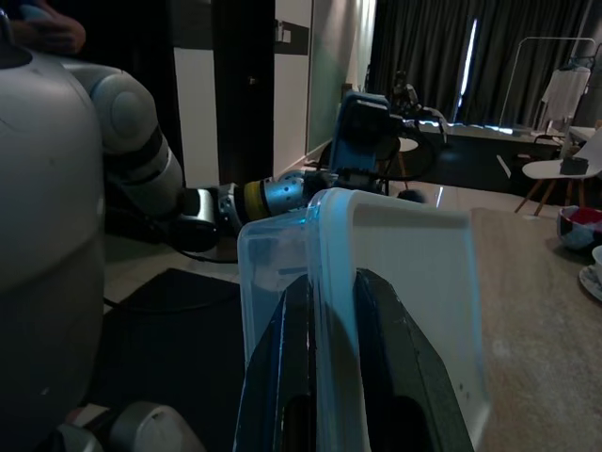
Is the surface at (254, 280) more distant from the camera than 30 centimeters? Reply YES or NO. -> NO
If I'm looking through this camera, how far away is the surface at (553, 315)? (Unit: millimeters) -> around 508 millimeters
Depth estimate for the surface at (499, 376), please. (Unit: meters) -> around 0.403 meters
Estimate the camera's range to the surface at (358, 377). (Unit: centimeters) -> around 9.9 centimeters
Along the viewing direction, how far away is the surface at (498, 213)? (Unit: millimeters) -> around 827 millimeters
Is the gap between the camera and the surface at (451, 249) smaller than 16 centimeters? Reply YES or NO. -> NO
